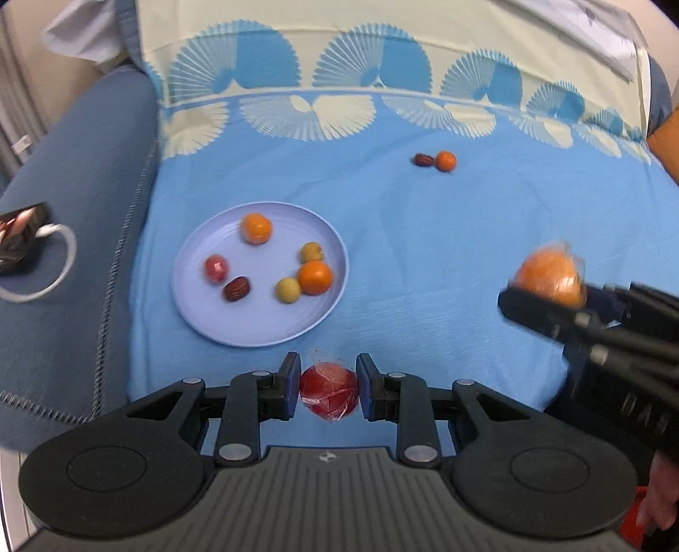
(1) Would shoving the blue cloth @ <64, 357> rightward bring it closer to the middle of the picture?
Solution: Yes.
(2) After turning this image 90 degrees to the left, is the blue cloth @ <64, 357> in the top or bottom half?
Solution: Bottom.
